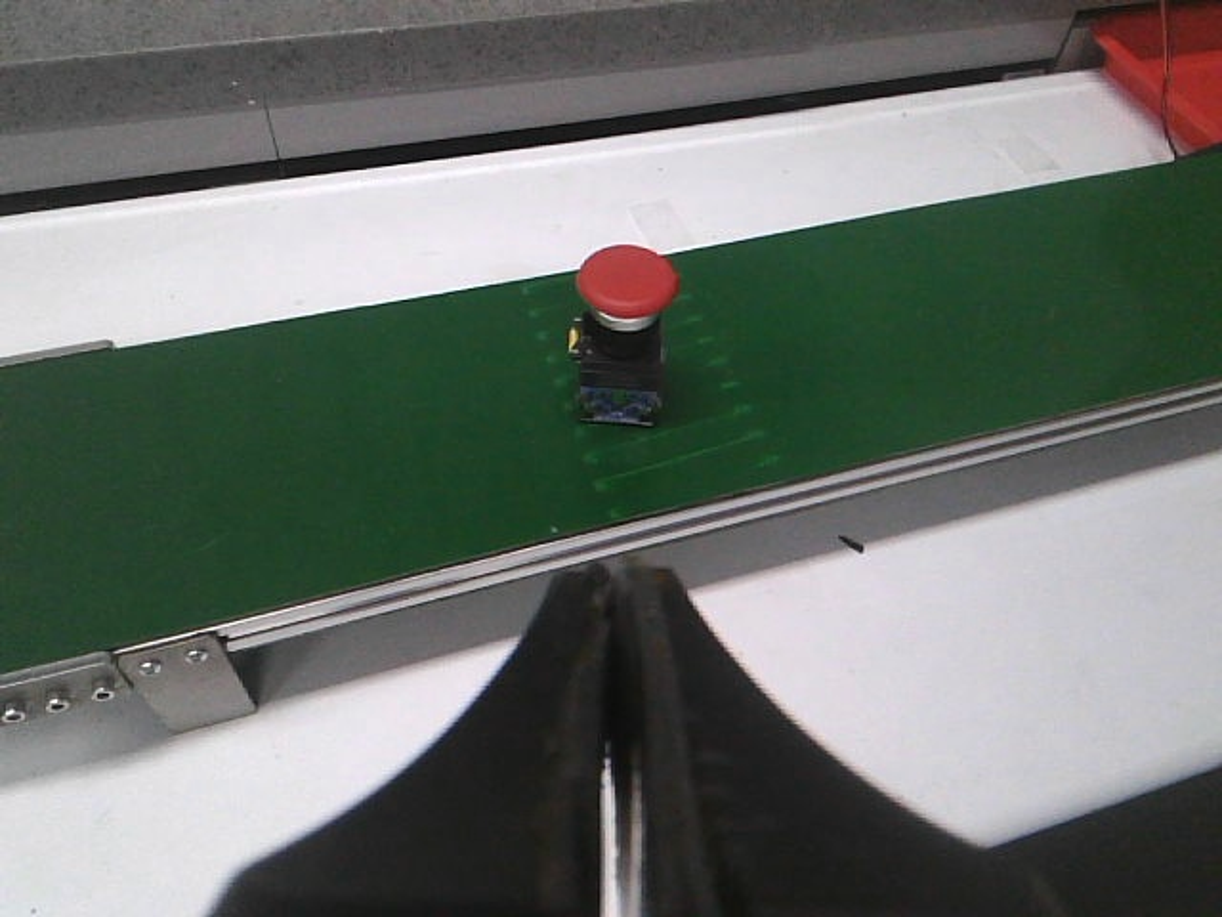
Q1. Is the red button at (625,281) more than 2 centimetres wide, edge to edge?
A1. yes

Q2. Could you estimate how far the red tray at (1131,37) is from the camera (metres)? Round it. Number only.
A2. 0.72

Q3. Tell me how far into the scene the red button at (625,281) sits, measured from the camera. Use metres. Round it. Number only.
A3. 0.35

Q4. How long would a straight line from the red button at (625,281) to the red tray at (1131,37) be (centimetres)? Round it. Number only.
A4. 59

